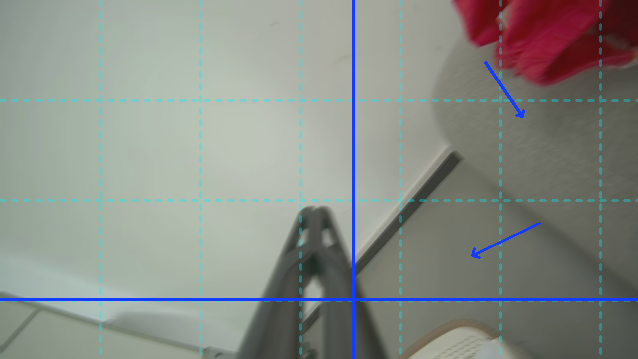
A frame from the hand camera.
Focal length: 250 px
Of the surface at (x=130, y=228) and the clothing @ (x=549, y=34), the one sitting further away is the surface at (x=130, y=228).
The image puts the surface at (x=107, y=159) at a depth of 62.1 cm.
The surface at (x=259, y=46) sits 51.9 cm from the camera.
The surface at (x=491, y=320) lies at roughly 46.6 cm from the camera.
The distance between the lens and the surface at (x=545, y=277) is 41.6 cm.
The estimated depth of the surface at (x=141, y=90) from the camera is 54.6 cm.
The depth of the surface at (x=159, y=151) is 62.3 cm.
